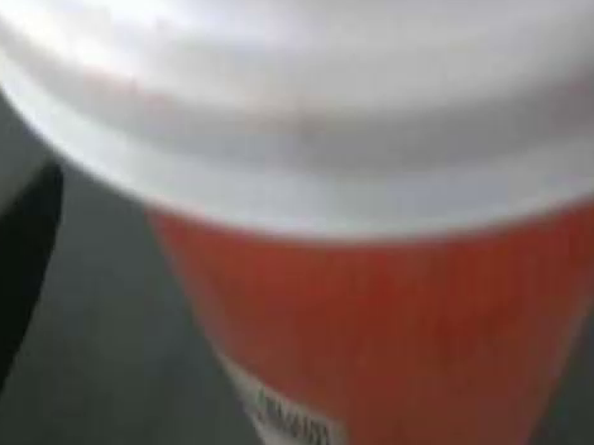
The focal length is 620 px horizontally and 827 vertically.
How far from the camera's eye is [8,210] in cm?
9.5

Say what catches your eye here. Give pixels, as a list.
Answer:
- cup (405, 362)

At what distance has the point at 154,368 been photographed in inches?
9.22

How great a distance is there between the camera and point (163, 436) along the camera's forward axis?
22.1 cm

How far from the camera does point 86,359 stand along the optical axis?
24.0 centimetres

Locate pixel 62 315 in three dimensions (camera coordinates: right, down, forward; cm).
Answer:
(-9.8, 2.9, 25.1)

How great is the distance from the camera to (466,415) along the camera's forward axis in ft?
0.262

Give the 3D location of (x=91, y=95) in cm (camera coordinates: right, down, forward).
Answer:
(-1.5, -0.7, 4.5)

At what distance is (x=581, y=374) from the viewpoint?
212 millimetres

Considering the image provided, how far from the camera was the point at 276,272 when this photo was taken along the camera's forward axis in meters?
0.057

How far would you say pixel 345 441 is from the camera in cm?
8.3

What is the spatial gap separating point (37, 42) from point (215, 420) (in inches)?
7.38

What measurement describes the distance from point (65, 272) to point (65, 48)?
0.233 meters
